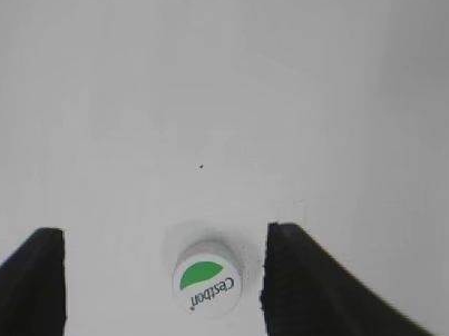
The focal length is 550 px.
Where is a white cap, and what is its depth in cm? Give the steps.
Location: (206, 277)
Opposite edges: (207, 241), (207, 316)
Size in pixels = 316 - 241 = 75 px
Physical size ≈ 3.2 cm
Distance from the camera = focal length * physical size / size in pixels = 550 * 3.2 / 75 = 23.5 cm
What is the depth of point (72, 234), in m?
0.260
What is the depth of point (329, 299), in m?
0.087
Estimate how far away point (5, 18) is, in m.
0.247
